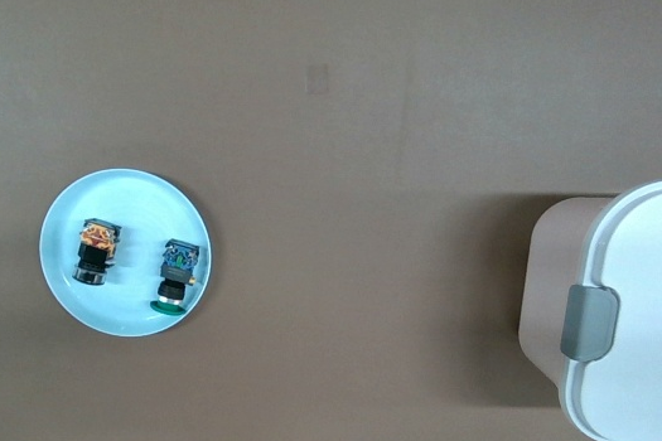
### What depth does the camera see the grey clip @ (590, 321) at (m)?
The distance between the lens and the grey clip @ (590, 321) is 0.408 metres.

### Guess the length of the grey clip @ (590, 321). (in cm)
The overall length of the grey clip @ (590, 321) works out to 6.6 centimetres.

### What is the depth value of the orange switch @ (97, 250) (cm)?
The orange switch @ (97, 250) sits 51.5 centimetres from the camera.

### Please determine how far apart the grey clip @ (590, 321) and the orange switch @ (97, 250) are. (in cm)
From the grey clip @ (590, 321) to the orange switch @ (97, 250) it is 46.8 centimetres.

